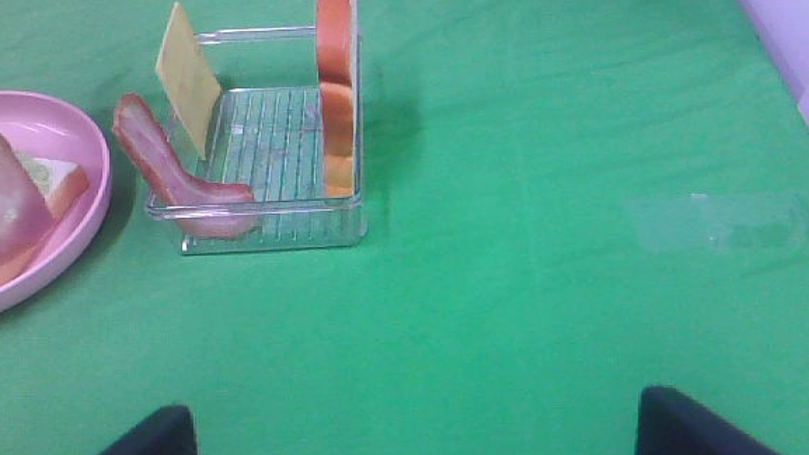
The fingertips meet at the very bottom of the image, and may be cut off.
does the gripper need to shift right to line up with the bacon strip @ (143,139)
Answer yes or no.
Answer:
no
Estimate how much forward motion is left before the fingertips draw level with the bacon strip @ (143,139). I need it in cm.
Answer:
32.7 cm
